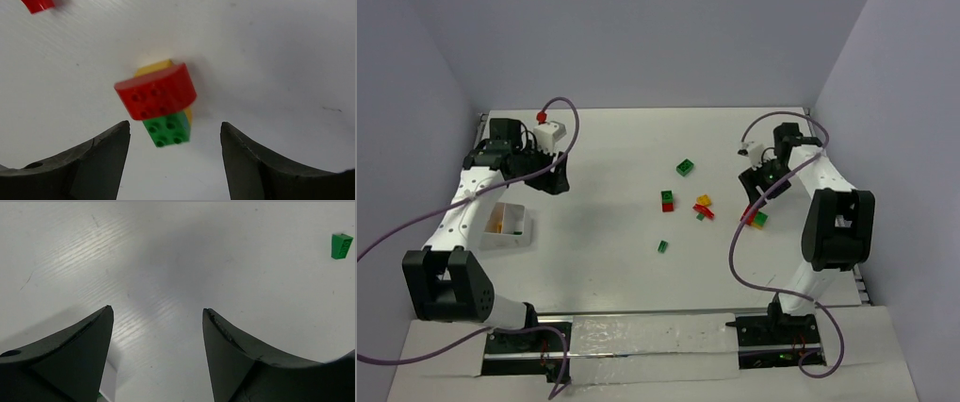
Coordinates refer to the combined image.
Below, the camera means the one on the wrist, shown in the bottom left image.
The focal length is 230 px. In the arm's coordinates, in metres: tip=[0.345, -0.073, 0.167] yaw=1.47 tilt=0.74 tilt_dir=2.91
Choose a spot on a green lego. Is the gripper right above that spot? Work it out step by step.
Green lego: pixel (341, 246)
Spot straight below the gripper: (148, 280)
Gap right in the picture ≈ 0.269 m
Gap up in the picture ≈ 0.047 m
Picture right, in the arm's axes = (cos(yaw), sin(yaw)) = (cos(1.47), sin(1.47)) = (0.101, 0.995)
Picture up, in the arm's axes = (-sin(yaw), cos(yaw)) = (-0.995, 0.101)
Move = gap right * picture right + gap up * picture up = 0.269 * (0.101, 0.995) + 0.047 * (-0.995, 0.101) = (-0.020, 0.272) m
New position = tip + move = (0.345, -0.073) + (-0.020, 0.272) = (0.325, 0.199) m
Distance to move = sqrt((-0.020)^2 + 0.272^2) = 0.273 m
Lined up (within 0.02 m)? 0.273 >= 0.02, so no
